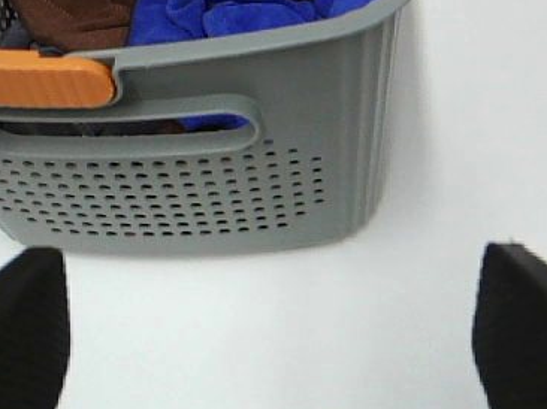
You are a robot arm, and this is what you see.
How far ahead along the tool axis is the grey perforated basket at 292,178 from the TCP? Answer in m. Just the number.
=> 0.215
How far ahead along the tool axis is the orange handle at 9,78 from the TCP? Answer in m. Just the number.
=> 0.157
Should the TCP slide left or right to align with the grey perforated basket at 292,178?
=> right
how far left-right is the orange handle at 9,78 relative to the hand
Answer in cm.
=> 9.3 to the left
